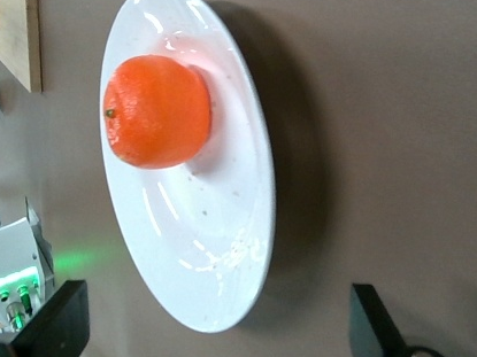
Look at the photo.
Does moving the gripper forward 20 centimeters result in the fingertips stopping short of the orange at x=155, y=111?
No.
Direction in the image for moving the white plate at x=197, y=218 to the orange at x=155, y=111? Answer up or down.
Up.
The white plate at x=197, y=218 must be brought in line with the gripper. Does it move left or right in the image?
Right.
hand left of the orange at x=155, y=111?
No.
